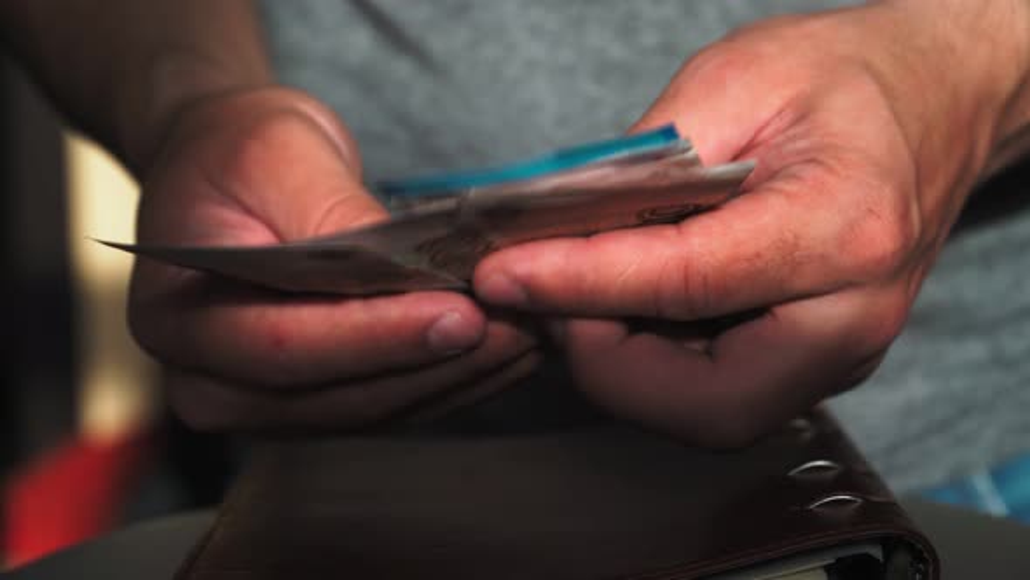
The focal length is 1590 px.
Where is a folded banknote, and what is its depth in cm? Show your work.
Location: (479, 217)
Edge pixels: (107, 243), (751, 165)
Size in the image = sqrt((751 - 107)^2 + (243 - 165)^2) = 649 px
True size: about 14.8 cm
Distance from the camera = focal length * true size / size in the image = 1590 * 14.8 / 649 = 36.3 cm
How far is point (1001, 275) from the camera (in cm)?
51.5
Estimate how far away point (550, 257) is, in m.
0.382
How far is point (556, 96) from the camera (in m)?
0.526
